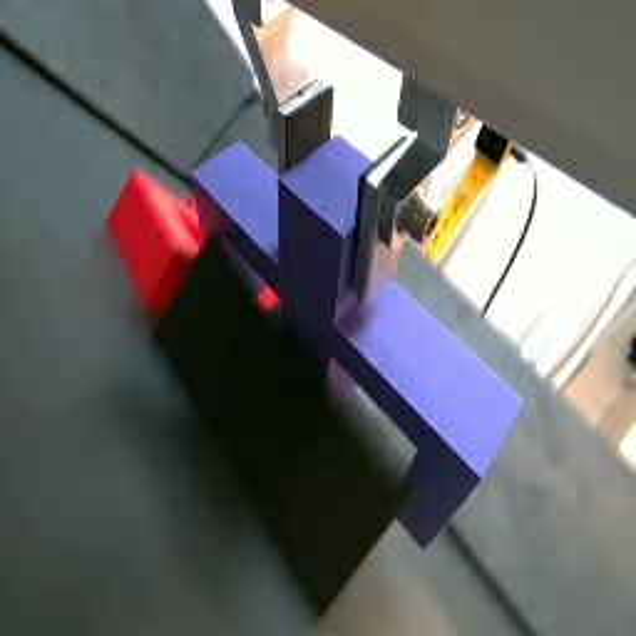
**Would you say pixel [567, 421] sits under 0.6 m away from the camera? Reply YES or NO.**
YES.

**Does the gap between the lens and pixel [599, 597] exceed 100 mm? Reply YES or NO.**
YES.

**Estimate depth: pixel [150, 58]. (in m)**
0.447

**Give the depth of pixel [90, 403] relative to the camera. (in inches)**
5.0

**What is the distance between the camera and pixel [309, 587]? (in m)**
0.140

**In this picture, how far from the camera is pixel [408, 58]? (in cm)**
7.6

